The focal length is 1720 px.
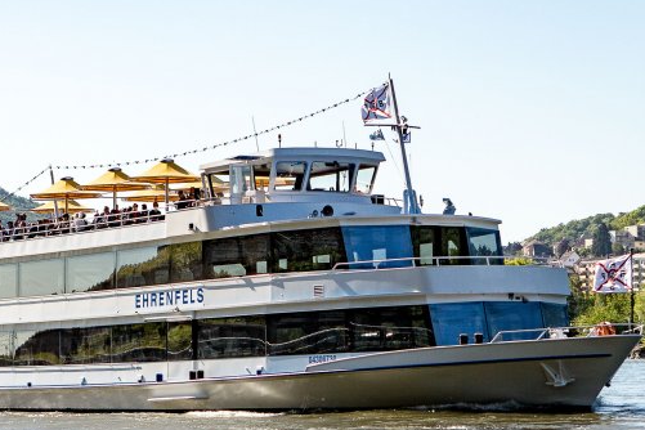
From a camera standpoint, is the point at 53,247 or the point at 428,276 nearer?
the point at 428,276

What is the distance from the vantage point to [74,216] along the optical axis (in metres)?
45.5

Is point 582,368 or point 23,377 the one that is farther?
point 23,377

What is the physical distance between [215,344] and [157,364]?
2.18 m

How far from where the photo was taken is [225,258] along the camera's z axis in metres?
39.3

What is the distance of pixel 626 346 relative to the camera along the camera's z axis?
36.1 m

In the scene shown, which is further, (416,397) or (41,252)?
(41,252)

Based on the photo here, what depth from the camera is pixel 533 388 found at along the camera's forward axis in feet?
119

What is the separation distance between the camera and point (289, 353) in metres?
38.0

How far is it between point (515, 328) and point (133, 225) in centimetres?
1020

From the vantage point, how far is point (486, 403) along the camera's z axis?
36539 mm

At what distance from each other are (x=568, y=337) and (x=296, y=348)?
20.1ft

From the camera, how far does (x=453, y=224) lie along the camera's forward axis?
37.2 m

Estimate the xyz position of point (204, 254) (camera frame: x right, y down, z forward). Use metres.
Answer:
(-2.74, 0.91, 39.80)

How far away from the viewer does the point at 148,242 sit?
41.2 metres

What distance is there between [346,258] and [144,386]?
23.6 ft

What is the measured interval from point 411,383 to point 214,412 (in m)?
5.51

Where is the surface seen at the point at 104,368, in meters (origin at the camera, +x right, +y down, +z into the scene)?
(-5.37, 3.81, 42.51)

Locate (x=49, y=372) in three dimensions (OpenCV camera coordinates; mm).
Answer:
(-7034, 4071, 44395)

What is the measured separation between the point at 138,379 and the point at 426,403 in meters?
8.15

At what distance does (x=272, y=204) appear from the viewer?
1563 inches
